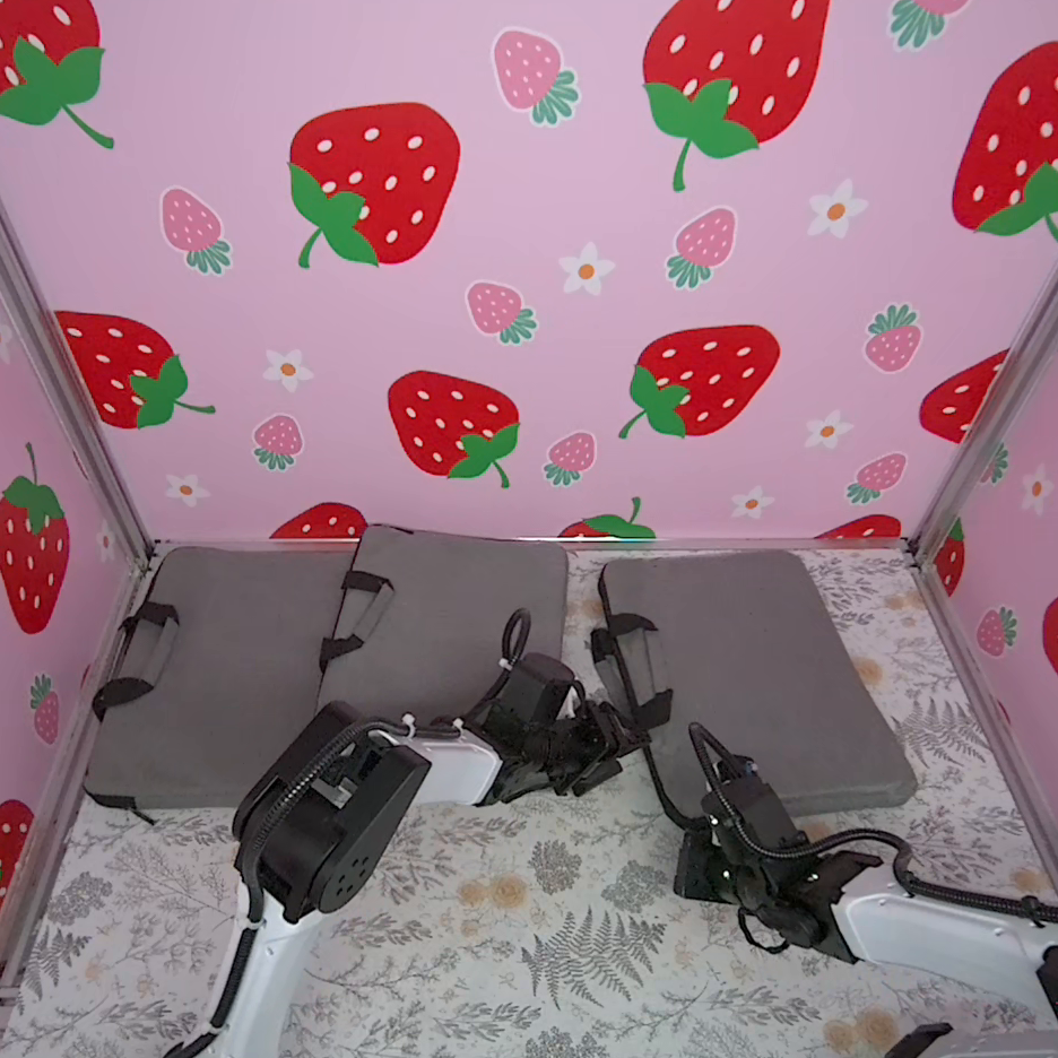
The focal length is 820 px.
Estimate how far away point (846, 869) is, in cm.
66.4
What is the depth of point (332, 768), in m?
0.634
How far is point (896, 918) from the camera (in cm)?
58.4
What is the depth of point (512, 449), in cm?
114.9
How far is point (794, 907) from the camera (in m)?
0.666
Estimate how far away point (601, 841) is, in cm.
94.0
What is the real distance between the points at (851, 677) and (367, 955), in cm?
68.3
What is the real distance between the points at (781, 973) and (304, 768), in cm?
56.6
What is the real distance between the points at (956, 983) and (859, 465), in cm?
80.5
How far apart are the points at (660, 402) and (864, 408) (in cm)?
27.4
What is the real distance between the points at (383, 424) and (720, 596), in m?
0.522
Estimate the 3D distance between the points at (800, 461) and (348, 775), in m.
0.841
